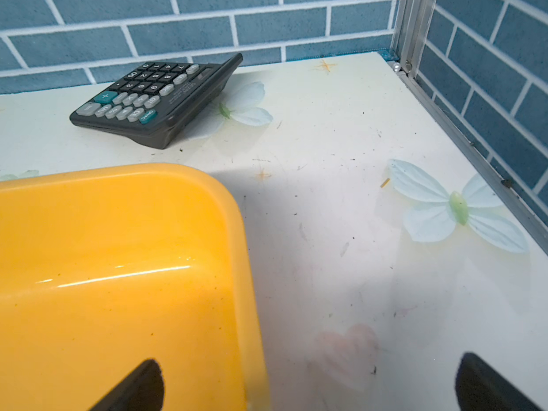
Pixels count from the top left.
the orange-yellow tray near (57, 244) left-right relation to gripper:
left
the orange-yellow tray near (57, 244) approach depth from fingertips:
0.080 meters
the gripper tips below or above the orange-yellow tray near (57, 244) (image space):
below
